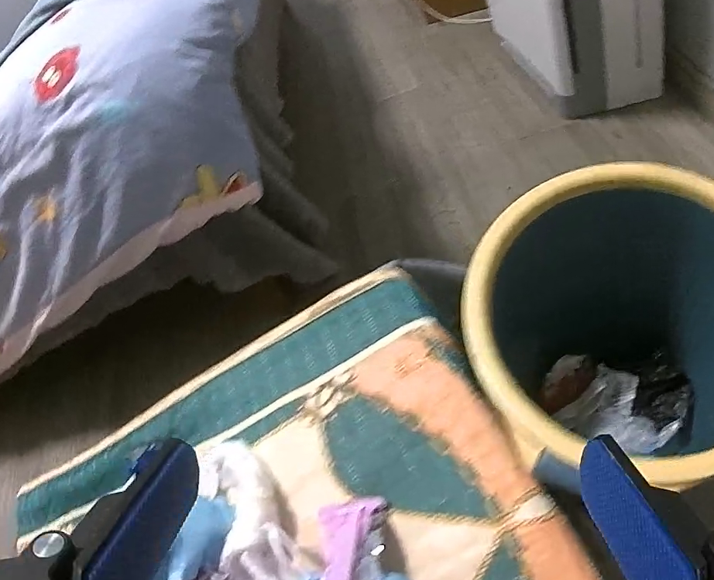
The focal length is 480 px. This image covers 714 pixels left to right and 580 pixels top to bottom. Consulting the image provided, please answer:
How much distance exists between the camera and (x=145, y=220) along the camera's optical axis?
47.0cm

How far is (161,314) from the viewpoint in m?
0.868

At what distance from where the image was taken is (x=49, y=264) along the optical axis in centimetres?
53.0

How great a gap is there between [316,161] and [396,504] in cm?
80.7

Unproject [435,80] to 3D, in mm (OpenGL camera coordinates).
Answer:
(174, 485, -1015)

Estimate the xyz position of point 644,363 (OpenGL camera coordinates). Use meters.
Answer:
(0.318, -0.079, -0.454)

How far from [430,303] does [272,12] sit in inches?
51.07

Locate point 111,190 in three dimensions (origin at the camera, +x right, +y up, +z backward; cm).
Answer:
(-26.3, 10.8, -45.3)

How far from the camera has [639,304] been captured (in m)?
0.429

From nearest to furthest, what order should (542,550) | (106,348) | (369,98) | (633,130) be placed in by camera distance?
1. (542,550)
2. (633,130)
3. (106,348)
4. (369,98)

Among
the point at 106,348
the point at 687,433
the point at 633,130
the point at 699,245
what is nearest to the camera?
the point at 699,245

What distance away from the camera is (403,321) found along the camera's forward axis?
1.202ft

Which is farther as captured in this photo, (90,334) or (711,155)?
(90,334)

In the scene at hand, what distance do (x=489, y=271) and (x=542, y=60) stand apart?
65.7 cm

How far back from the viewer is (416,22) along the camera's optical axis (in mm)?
1270

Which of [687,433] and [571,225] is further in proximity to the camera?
[687,433]

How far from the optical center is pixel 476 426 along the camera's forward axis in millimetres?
298

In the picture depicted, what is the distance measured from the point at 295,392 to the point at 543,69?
2.515ft

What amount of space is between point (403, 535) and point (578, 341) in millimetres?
308

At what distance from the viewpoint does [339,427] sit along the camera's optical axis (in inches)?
13.31

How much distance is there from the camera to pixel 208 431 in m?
0.379

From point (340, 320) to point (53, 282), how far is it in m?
0.421

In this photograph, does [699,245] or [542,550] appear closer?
[542,550]
